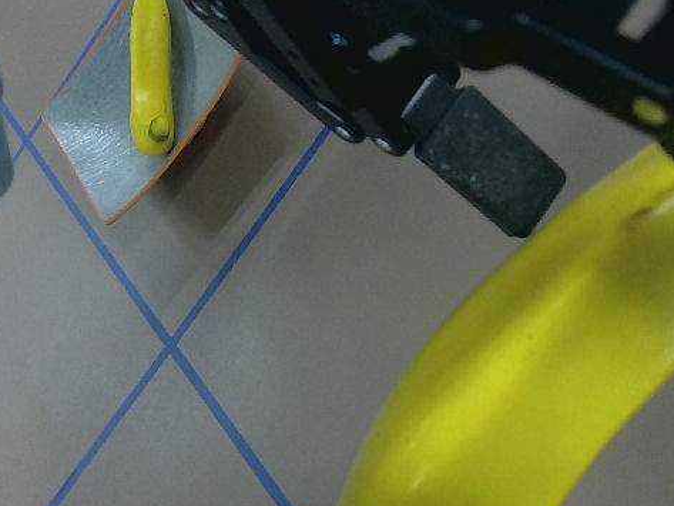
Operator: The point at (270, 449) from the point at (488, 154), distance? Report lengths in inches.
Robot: 16.5 inches
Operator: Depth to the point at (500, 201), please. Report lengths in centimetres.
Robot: 14.8 centimetres
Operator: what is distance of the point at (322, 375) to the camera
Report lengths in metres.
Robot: 0.508 metres
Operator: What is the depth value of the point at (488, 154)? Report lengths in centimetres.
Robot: 14.8 centimetres
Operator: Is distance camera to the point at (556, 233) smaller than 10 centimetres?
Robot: Nope
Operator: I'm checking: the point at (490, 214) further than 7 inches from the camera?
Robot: Nope
